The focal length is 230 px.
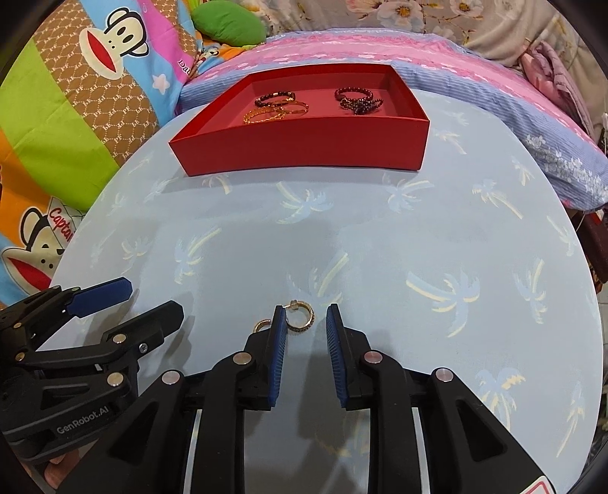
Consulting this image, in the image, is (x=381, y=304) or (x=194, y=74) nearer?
(x=381, y=304)

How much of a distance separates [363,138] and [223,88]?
1.446 feet

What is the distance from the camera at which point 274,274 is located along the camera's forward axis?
15.1 cm

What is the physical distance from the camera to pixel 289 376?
11.6 centimetres

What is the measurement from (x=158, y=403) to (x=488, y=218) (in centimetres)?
23.0

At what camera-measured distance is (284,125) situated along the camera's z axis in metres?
0.168

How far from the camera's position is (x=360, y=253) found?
0.491 ft

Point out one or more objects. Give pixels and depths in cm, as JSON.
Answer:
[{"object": "red cardboard tray", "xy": [304, 148], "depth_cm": 18.6}, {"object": "pale blue palm-print table", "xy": [380, 236], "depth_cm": 15.4}]

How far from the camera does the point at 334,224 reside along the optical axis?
0.165 m

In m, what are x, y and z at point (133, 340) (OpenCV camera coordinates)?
(-0.080, 0.040, 0.084)

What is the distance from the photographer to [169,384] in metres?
0.060

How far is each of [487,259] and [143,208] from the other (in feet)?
1.097

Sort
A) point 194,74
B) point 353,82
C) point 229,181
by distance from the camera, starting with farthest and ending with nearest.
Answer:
1. point 194,74
2. point 353,82
3. point 229,181

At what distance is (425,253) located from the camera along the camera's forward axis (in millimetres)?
142

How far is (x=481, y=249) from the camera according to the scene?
135 mm

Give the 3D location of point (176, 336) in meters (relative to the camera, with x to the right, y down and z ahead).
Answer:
(-0.087, 0.055, 0.136)

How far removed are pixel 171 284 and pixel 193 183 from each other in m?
0.119

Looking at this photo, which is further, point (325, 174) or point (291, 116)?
point (291, 116)
